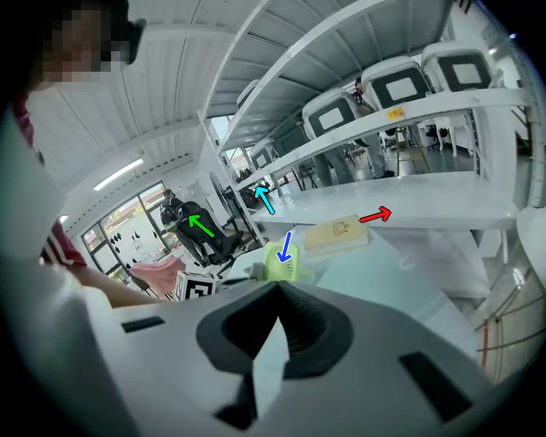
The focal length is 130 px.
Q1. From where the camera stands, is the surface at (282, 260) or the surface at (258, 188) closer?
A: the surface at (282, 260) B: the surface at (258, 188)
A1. A

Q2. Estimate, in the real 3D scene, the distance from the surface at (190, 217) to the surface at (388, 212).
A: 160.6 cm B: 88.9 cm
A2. A

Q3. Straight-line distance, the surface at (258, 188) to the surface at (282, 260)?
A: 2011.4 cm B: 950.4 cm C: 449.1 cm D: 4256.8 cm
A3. C

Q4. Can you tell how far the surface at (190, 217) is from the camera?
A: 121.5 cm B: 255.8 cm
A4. A

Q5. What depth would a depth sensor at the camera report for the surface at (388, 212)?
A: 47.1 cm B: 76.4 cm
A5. A

